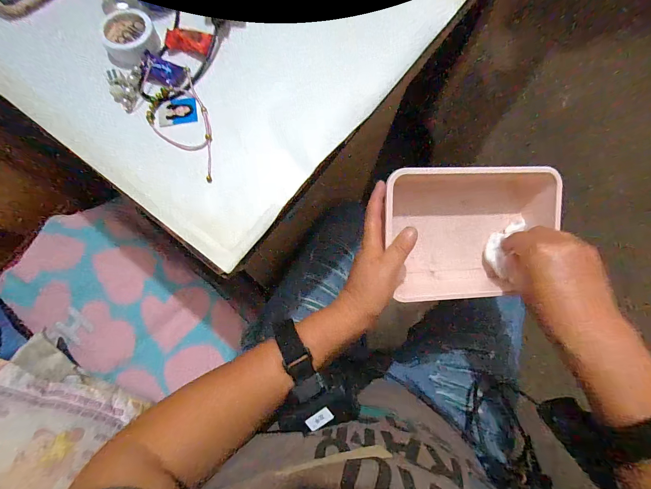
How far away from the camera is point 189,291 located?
0.533 metres

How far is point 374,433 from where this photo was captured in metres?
0.264

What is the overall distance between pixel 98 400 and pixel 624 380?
1.838 ft

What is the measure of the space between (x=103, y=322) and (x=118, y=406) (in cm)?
20.5

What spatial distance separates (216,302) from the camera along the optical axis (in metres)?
0.544

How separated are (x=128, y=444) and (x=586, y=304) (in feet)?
1.317

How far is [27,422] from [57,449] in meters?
0.044

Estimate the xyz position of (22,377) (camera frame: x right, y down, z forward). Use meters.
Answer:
(-0.375, 0.165, 0.384)

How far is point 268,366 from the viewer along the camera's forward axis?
310 millimetres

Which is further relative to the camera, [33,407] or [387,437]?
[33,407]

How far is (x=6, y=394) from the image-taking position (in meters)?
0.352

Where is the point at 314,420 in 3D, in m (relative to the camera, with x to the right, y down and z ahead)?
(-0.010, 0.155, 0.273)

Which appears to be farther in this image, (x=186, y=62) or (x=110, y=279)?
(x=110, y=279)

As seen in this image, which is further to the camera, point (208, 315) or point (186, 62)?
point (208, 315)

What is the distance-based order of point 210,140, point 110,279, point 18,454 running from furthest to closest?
point 110,279 > point 18,454 > point 210,140

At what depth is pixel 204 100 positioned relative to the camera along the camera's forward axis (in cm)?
30.3

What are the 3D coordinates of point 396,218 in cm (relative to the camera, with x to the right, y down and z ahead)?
(8.8, -3.2, 38.5)

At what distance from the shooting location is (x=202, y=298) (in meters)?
0.539

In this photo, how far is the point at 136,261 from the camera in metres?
0.550

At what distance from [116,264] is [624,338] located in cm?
66.7

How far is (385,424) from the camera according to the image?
0.279 m

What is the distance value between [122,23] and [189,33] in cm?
6.3

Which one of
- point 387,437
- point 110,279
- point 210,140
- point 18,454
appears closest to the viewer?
point 387,437
